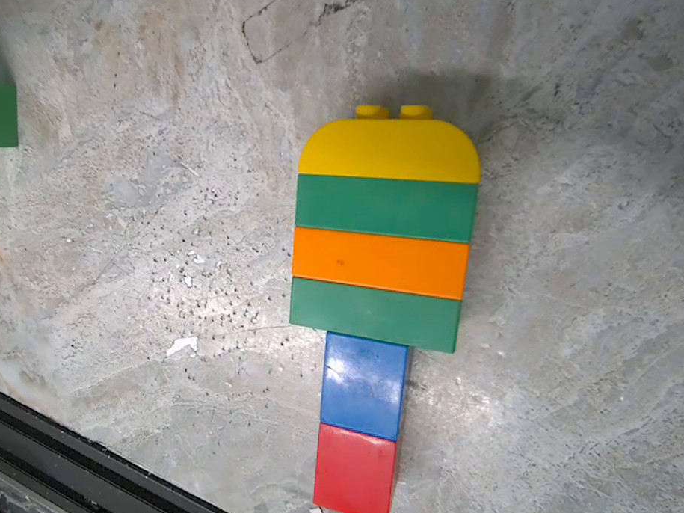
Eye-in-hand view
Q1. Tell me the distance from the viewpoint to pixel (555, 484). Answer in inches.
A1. 9.1 in

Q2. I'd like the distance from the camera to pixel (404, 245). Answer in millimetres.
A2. 196 mm

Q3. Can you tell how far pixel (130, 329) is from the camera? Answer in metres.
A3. 0.266 m

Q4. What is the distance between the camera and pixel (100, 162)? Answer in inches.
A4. 9.9 in

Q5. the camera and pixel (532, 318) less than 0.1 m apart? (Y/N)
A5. N

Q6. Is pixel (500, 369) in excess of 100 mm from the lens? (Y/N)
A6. Y

